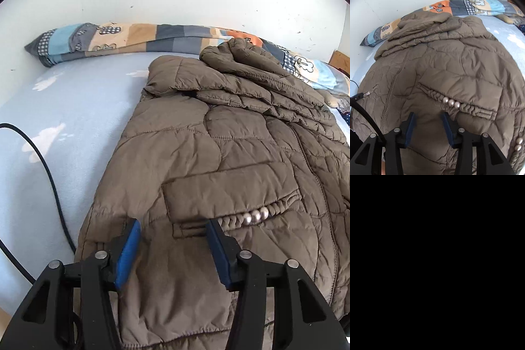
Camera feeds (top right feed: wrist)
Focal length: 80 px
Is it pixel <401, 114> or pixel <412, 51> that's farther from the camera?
Pixel <412, 51> is further away.
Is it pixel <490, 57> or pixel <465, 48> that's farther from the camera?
Pixel <465, 48> is further away.
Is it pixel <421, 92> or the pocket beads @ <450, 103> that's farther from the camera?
Pixel <421, 92> is further away.
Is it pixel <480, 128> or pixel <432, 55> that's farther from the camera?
Pixel <432, 55> is further away.
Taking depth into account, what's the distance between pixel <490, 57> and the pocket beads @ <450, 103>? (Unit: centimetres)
approx 11.1 centimeters
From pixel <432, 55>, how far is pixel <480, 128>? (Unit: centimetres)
I get 17.0 centimeters.
